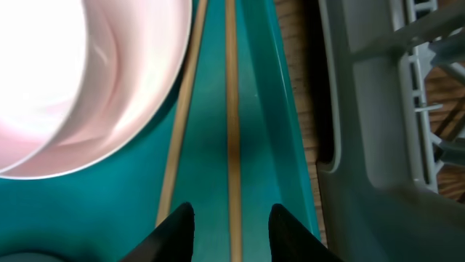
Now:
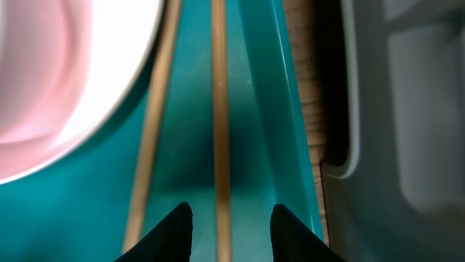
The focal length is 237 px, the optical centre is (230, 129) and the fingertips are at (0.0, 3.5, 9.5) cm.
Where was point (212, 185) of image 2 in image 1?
[226, 184]
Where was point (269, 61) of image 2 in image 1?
[271, 79]
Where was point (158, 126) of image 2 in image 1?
[183, 130]
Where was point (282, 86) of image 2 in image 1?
[282, 101]
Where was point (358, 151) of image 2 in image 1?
[340, 151]
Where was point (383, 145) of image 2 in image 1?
[355, 144]
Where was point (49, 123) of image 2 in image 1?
[102, 127]
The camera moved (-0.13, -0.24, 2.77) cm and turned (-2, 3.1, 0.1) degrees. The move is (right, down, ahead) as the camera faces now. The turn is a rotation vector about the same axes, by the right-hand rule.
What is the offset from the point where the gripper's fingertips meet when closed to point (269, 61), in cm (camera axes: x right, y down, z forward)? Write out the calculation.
In image 1: (271, 79)
Lens distortion: small
Corrected for the turn = (271, 79) rotated by (2, -3.1, -0.1) degrees = (258, 71)
Shift in x = 258 - 269 = -11 px
Pixels from centre = 258 - 230 = 28 px
Depth = (focal length * move right - pixels from centre * move ahead) / shift = (237 * (-0.13) - 28 * 2.77) / (-11) = (-30.81 - 77.56) / (-11) = -108.37 / (-11) = 9.9 cm
Right of the camera = (x - centre x) * depth / focal length = (269 - 230) * 9.9 / 237 = 1.6 cm
Down from the camera = (y - centre y) * depth / focal length = (61 - 129) * 9.9 / 237 = -2.8 cm
From the fingertips = (right, down, depth) - fingertips = (1.6, -2.8, 9.9) - (0.0, 3.5, 9.5) = (1.6, -6.3, 0.4) cm
If I closed now, would that point be between the fingertips? no
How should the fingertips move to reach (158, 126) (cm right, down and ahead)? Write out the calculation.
In image 1: (183, 130)
Lens distortion: small, but there's too little parallax to triangulate reliably
Depth ~ 11.4 cm
Right of the camera = (x - centre x) * depth / focal length = (158 - 230) * 11.4 / 237 = -3.5 cm
Down from the camera = (y - centre y) * depth / focal length = (126 - 129) * 11.4 / 237 = -0.1 cm
From the fingertips = (right, down, depth) - fingertips = (-3.5, -0.1, 11.4) - (0.0, 3.5, 9.5) = (-3.5, -3.6, 1.9) cm
If I closed now, would that point be between the fingertips? no
